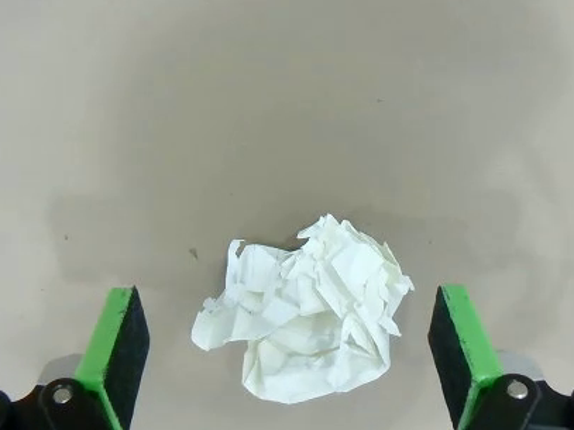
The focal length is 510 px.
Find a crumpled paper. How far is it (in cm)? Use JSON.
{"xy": [303, 323], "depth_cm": 13.8}
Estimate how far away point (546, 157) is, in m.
0.15
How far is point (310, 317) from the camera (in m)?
0.14
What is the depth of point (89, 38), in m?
0.12
